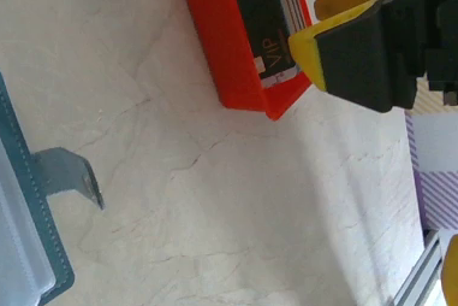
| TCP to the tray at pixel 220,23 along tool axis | 8.5 in |
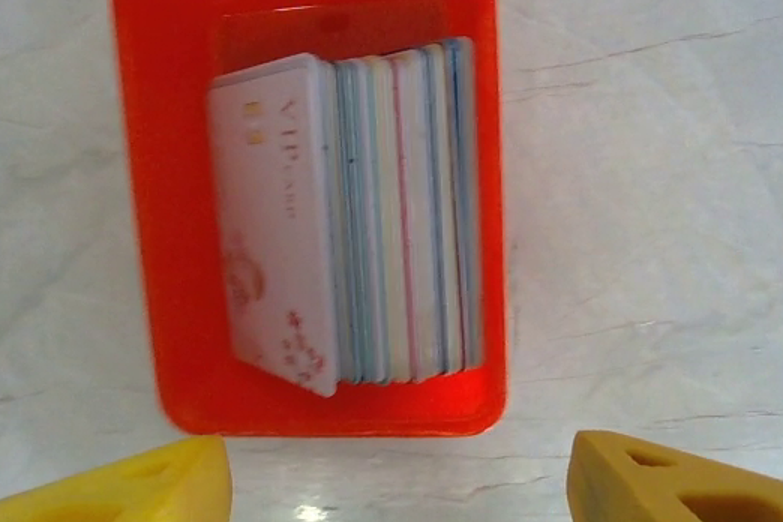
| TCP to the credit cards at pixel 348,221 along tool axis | 2.8 in |
